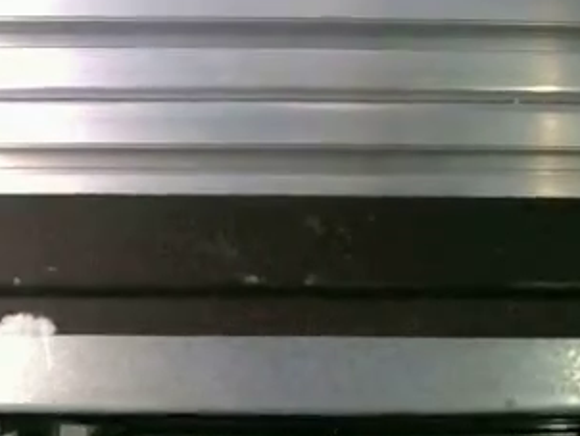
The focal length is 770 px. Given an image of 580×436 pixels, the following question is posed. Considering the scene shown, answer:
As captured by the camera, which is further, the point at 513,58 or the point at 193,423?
the point at 513,58

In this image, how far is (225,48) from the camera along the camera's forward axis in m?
0.24

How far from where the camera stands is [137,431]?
20.5 centimetres

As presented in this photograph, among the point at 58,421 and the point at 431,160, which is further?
the point at 431,160

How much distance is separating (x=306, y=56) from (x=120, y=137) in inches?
2.53

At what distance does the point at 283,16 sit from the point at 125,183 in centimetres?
7.2

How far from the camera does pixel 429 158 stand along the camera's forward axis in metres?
0.25

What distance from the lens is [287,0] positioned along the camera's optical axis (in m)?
0.24

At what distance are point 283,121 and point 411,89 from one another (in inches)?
1.66

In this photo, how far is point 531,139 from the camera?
0.816 ft

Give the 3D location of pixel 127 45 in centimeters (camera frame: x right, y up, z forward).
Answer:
(-5.1, 5.4, 24.5)

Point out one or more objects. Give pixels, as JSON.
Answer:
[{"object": "case wall", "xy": [290, 371]}]

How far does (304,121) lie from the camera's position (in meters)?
0.25

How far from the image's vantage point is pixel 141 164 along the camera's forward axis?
0.25 meters

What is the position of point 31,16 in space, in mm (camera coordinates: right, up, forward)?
(-81, 63, 244)

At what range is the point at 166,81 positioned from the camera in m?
0.24

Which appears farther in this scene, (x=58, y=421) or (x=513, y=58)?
(x=513, y=58)
